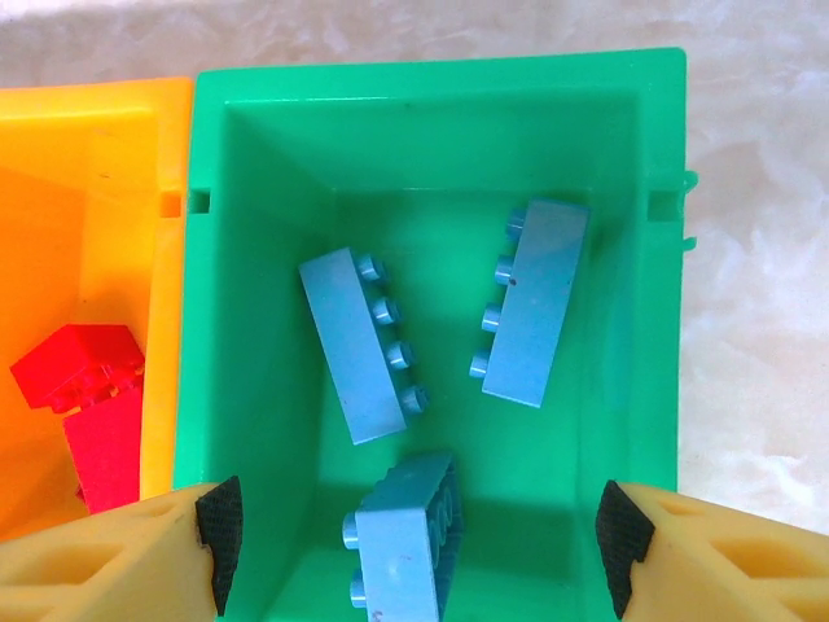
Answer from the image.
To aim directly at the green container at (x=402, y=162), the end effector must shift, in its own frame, up.
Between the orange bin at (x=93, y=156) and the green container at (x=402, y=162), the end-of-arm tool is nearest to the green container.
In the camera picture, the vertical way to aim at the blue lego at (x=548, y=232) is up.
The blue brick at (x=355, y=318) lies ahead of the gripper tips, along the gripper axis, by 83 millimeters.
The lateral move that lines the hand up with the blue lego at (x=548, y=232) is 41 millimeters to the right.
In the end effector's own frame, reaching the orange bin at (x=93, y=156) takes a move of 110 millimeters to the left, 47 millimeters up and 112 millimeters forward.
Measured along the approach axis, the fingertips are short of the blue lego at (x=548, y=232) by 83 millimeters.
